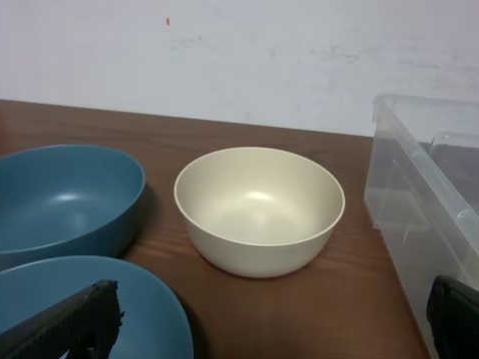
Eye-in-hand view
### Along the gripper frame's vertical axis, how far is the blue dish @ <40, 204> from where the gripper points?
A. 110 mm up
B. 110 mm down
B.

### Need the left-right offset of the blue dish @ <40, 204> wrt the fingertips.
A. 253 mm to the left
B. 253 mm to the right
A.

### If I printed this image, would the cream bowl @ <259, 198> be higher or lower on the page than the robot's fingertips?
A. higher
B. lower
A.

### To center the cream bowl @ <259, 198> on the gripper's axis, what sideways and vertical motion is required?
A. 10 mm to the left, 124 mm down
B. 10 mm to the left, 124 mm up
A.

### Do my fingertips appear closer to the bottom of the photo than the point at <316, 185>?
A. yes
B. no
A.

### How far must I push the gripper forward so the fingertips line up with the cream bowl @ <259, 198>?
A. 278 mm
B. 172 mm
A.

